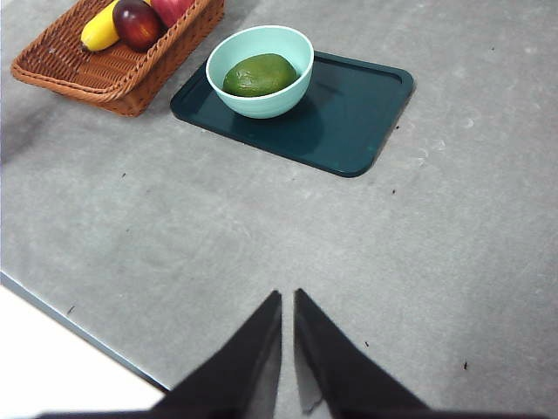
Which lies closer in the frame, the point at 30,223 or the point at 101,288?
the point at 101,288

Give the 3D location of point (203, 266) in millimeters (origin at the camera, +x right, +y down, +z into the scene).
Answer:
(-78, 56, 374)

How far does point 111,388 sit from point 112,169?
23.9cm

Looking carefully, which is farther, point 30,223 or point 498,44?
point 498,44

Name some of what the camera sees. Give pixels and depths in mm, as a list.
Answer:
- dark tray (349, 114): 444 mm
- teal bowl (268, 106): 416 mm

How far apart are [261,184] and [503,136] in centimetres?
25.2

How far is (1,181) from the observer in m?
0.47

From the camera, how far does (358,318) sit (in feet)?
1.08

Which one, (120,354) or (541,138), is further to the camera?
(541,138)

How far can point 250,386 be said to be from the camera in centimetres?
7.3

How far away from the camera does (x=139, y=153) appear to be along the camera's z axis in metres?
0.46

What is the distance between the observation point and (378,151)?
1.364 ft

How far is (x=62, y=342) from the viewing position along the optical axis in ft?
1.16

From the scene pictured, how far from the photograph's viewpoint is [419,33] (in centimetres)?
50.3

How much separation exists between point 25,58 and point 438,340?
1.883 ft

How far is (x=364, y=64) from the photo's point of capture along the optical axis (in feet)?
1.56

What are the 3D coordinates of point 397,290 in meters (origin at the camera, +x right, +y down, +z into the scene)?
(0.095, 0.070, 0.336)

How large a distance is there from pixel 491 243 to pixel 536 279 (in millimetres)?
44
